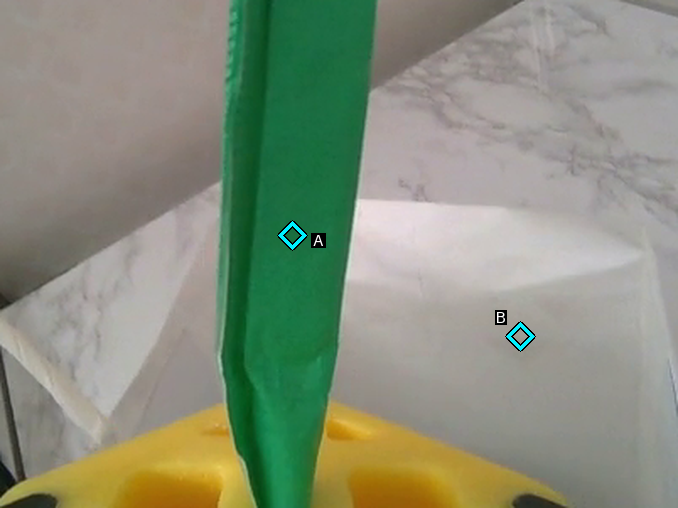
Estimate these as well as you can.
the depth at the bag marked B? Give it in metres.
0.181 meters
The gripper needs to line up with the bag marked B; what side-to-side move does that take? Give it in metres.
right by 0.064 meters
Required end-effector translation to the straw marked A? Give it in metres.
right by 0.001 meters, up by 0.042 meters, back by 0.018 meters
